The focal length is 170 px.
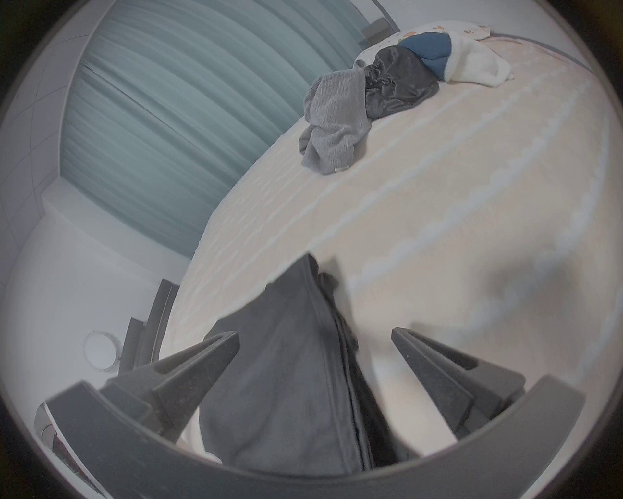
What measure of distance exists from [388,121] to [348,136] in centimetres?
10.4

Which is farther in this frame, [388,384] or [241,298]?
[241,298]

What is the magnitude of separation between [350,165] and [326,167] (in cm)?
4.0

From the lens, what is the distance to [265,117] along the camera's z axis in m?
1.077

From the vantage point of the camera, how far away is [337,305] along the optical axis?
0.493 ft

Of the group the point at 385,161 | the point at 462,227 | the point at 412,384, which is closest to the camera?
the point at 412,384

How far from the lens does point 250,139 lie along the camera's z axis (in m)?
1.188

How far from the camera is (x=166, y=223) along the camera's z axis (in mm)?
1686

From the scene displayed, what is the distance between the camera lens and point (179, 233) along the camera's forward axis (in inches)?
72.07

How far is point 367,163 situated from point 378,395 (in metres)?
0.262

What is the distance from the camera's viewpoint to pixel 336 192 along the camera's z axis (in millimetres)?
232

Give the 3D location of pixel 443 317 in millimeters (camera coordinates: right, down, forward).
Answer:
(88, 45, 89)

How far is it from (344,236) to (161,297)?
2.592m

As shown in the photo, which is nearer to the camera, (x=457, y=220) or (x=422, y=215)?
(x=457, y=220)

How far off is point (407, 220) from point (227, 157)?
5.254 ft

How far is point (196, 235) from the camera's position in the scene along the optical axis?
6.217 feet

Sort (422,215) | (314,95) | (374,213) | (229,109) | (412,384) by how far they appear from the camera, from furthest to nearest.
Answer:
(229,109), (314,95), (374,213), (422,215), (412,384)

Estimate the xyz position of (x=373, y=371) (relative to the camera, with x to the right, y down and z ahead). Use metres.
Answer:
(0.045, 0.089, 0.102)

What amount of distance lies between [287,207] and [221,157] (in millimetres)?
1406

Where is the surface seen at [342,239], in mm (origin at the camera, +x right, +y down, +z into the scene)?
(35, -11, 183)

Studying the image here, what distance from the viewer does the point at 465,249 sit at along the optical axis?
96 mm

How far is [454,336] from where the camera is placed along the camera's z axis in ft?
0.258

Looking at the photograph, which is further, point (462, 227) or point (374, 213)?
point (374, 213)
